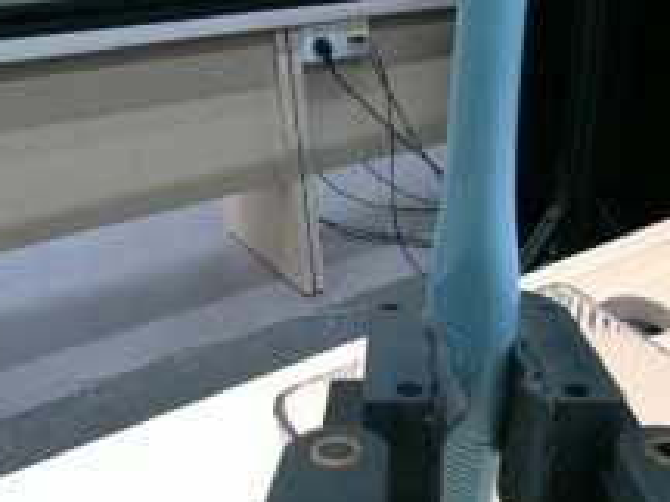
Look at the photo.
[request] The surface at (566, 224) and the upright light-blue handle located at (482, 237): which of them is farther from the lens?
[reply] the surface at (566, 224)
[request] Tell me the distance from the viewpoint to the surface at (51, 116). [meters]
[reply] approx. 1.434 m
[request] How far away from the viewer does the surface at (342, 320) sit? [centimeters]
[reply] approx. 178.1 cm
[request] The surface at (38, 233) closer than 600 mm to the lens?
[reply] no
